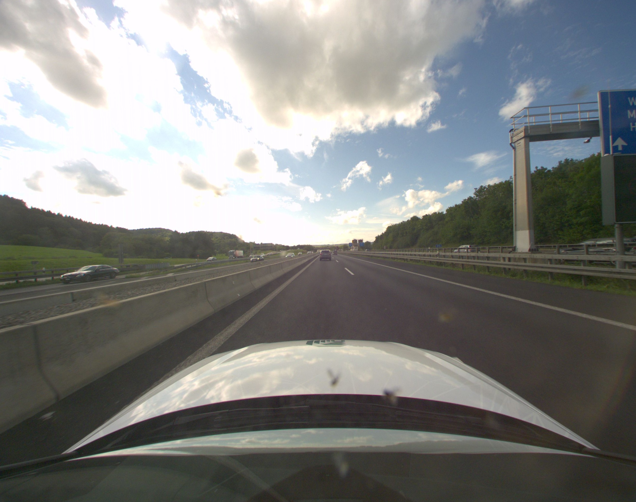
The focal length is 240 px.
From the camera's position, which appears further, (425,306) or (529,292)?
(529,292)

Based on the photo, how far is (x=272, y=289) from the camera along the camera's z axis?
9.78 metres

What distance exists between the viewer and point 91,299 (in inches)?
204

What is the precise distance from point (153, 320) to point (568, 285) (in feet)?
43.8

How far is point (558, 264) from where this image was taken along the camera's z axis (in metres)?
11.7

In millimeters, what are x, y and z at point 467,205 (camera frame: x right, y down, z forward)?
(33199, -9931, 54653)

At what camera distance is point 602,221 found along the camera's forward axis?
8.82 metres

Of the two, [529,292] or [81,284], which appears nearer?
[529,292]

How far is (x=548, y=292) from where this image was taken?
7893 mm

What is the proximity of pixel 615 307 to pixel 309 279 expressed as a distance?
1062 centimetres

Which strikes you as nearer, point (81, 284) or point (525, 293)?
point (525, 293)

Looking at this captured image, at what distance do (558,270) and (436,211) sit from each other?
246ft

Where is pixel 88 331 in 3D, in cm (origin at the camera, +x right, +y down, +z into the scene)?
(-292, 102, 298)

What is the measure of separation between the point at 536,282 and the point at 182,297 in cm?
1290

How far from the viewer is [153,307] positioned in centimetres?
415

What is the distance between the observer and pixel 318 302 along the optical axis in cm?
706

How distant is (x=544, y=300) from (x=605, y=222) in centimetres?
518

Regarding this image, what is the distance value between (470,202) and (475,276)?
172 ft

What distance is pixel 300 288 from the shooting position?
32.1 feet

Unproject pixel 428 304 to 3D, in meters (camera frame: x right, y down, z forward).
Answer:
(2.92, 1.48, 6.55)

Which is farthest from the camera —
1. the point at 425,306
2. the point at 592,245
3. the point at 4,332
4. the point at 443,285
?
the point at 592,245

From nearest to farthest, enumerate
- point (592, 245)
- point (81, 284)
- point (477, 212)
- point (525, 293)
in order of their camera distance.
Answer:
point (525, 293), point (592, 245), point (81, 284), point (477, 212)

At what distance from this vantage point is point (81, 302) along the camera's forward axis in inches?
202
